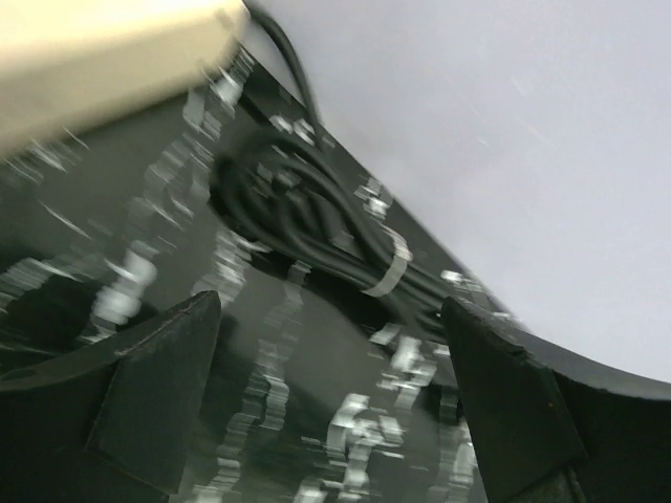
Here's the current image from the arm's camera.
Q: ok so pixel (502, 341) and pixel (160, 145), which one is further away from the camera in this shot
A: Pixel (160, 145)
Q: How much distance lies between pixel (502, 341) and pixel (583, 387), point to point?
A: 3 centimetres
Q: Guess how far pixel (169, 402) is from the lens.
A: 11 centimetres
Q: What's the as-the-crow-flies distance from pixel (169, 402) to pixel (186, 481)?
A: 9 centimetres
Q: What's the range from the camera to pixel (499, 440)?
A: 10 centimetres
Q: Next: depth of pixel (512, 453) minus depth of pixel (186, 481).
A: -8 centimetres
